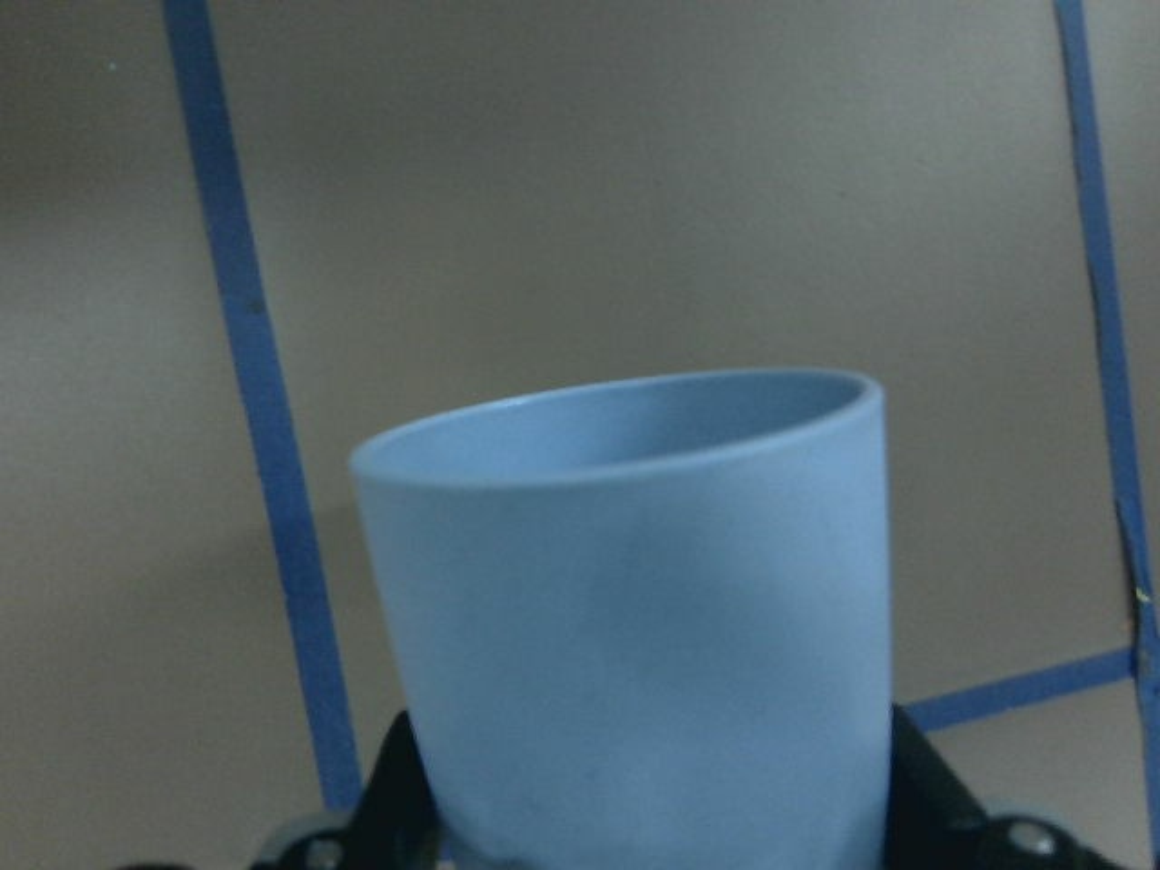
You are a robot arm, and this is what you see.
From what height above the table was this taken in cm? 20.7 centimetres
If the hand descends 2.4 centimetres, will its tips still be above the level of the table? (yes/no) yes
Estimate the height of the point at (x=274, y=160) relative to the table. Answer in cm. 0.0 centimetres
